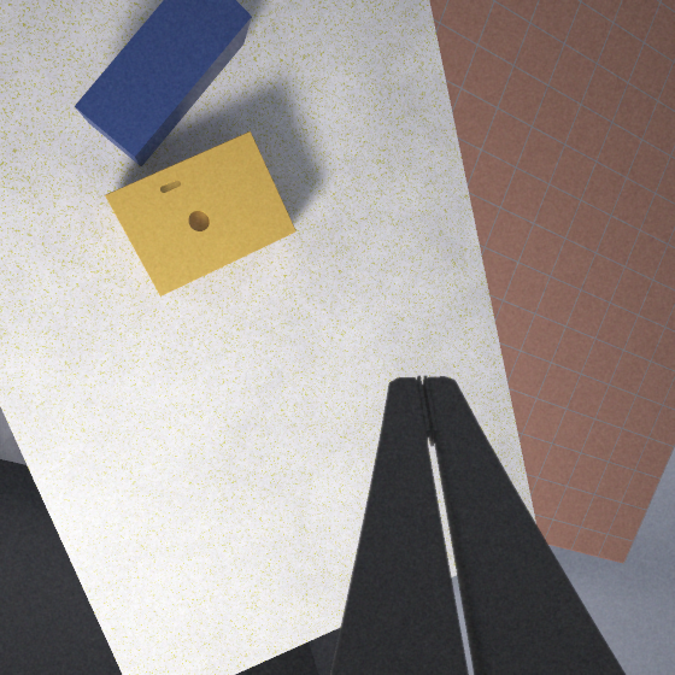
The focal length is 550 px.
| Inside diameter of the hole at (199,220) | 0.6 inches |
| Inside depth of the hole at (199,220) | 0.4 inches |
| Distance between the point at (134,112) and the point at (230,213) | 3.4 inches |
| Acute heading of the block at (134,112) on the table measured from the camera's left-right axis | 49° |
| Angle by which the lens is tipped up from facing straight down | 18° |
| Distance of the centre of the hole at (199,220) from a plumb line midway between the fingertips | 2.5 inches |
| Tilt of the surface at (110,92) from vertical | 90° |
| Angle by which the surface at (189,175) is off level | 0° |
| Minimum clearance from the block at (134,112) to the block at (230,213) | 0.4 inches |
